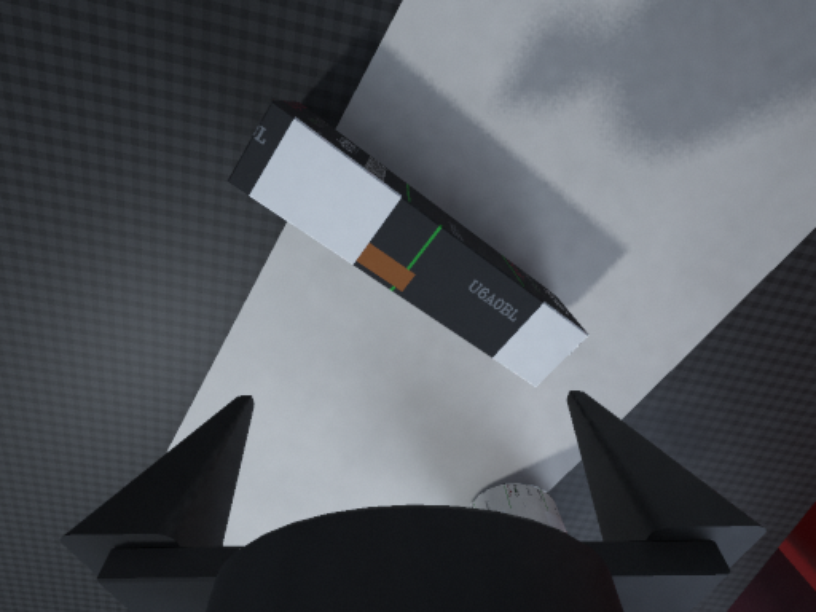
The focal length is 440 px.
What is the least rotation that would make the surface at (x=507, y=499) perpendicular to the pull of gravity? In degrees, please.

90

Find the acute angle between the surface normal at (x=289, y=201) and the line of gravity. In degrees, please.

0

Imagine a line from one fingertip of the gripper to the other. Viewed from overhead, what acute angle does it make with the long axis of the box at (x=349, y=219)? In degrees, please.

37

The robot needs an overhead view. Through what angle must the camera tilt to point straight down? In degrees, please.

24

